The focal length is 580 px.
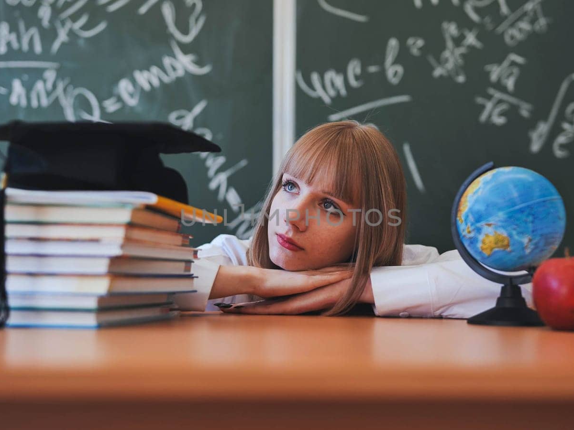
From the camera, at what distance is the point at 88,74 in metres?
2.57

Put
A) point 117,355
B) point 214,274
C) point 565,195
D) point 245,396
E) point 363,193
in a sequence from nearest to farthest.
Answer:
point 245,396 → point 117,355 → point 214,274 → point 363,193 → point 565,195

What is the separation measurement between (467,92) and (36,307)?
225cm

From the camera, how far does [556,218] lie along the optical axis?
932 millimetres

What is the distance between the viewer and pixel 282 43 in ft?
8.51

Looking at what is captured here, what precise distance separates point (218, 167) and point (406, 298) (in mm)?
1497

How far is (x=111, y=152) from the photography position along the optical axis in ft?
2.64

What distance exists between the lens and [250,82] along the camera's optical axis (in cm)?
258

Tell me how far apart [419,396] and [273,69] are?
2326 millimetres

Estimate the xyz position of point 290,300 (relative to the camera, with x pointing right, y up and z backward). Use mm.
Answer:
(8, -187, -1264)

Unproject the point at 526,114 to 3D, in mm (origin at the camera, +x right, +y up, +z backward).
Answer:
(1063, 445, -2576)

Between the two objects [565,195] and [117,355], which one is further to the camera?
[565,195]

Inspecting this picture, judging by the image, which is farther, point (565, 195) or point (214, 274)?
point (565, 195)

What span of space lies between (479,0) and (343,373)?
2.58m

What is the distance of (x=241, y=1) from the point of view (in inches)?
103

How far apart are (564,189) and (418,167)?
0.65 meters

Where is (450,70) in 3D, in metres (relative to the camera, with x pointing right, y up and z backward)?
(0.73, 0.64, -2.58)

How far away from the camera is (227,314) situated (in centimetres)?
114

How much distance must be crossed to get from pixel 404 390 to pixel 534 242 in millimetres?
619

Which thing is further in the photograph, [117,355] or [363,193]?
[363,193]

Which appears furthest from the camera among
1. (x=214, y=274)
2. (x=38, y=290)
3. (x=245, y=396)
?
(x=214, y=274)

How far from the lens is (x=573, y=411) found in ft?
1.36

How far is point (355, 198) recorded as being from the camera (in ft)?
4.91
